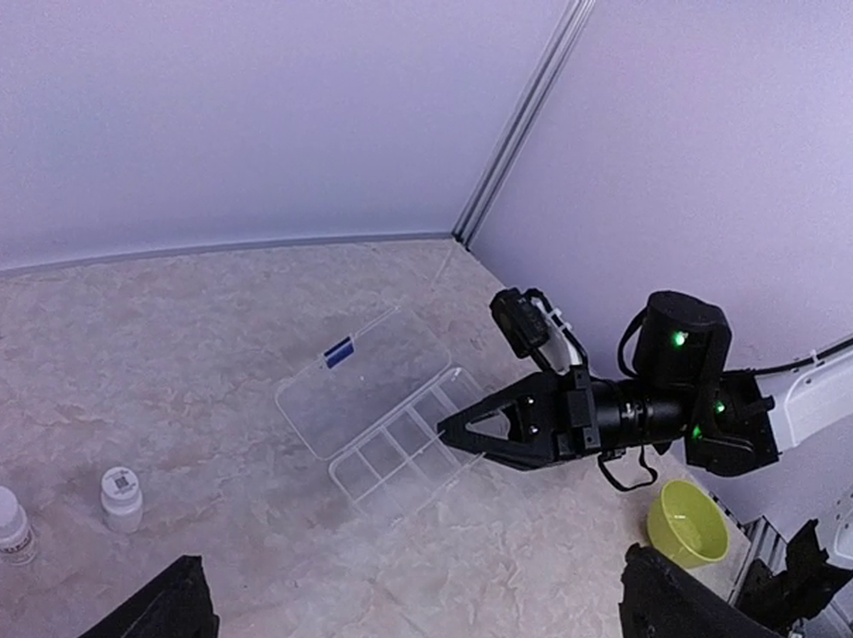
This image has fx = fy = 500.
Which way should the wrist camera pan, right or left, to bring the cap at x=0, y=513 to the middle of the image?
Left.
Is a right pan the correct fix for the bottle at x=121, y=496 being off-centre?
No.
From the camera's view, which way would the cap at x=0, y=513 have to be slid to move it away from the gripper, left or right?
Left.
